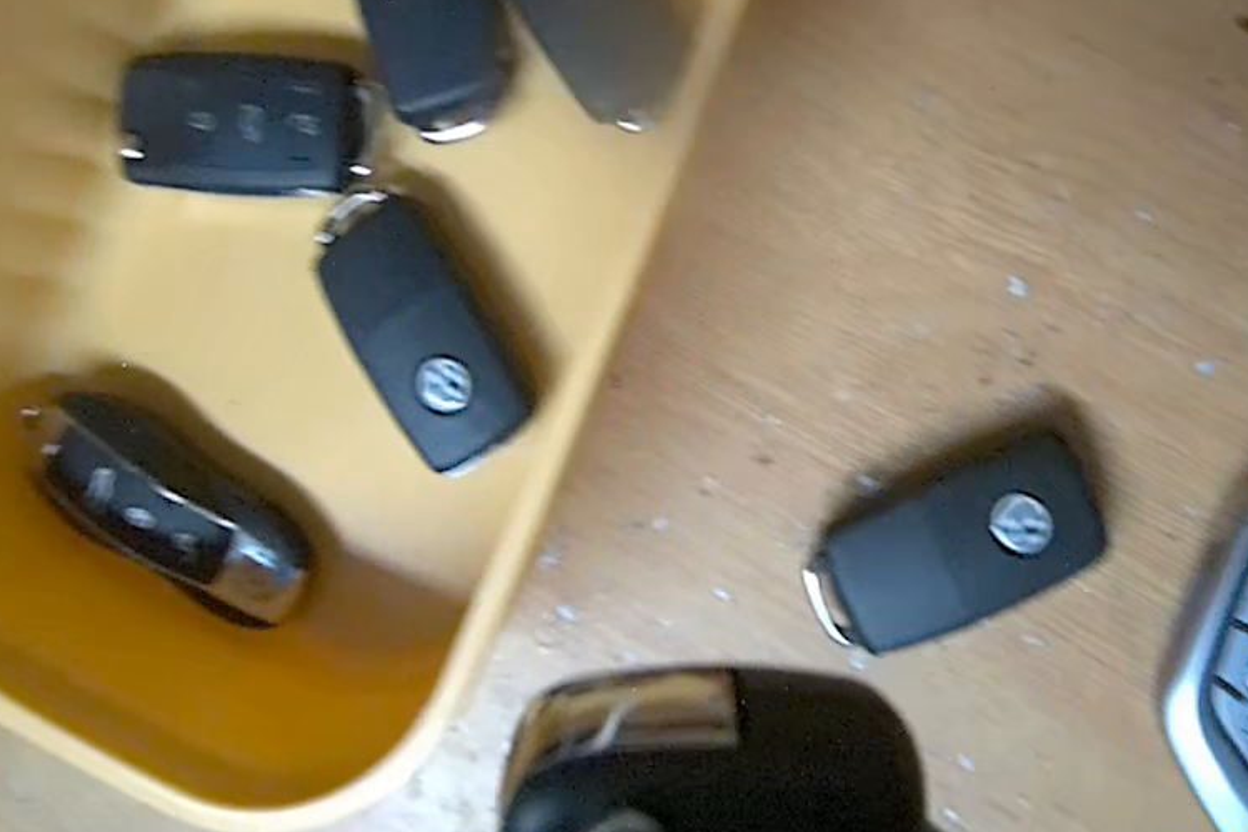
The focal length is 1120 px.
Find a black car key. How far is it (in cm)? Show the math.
Position in the image: (405, 302)
Endpoints: (342, 204), (491, 449)
Apparent span = √((491 - 342)² + (449 - 204)²) = 287 px
Physical span ≈ 7.0 cm
Depth = focal length × physical span / apparent span = 1120 × 7.0 / 287 = 27.3 cm
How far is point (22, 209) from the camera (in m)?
0.27
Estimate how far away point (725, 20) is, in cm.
22.4
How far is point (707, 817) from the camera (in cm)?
7.7
